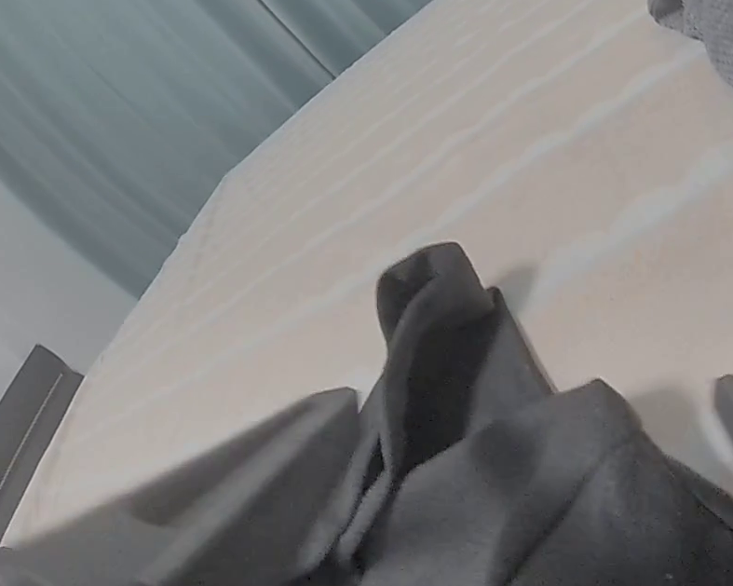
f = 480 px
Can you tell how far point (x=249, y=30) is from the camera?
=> 133.3 cm
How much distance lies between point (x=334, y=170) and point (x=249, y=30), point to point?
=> 111.9 cm
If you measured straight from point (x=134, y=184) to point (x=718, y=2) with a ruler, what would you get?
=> 216.1 cm
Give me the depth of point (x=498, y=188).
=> 21.8 cm
